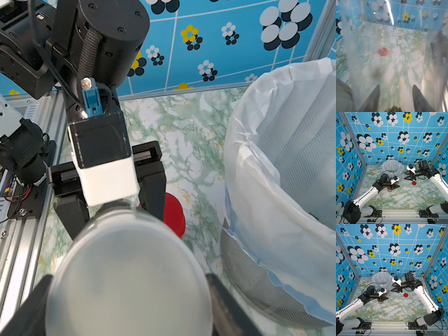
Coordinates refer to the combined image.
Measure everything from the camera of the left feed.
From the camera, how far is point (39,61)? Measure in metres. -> ~0.219 m.
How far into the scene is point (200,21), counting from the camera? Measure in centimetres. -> ~63.9 cm.
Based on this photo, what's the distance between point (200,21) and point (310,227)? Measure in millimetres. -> ~577 mm.
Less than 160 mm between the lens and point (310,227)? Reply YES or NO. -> NO.
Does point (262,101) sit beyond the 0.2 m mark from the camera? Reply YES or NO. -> YES.
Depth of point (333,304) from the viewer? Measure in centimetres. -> ~24.4 cm.
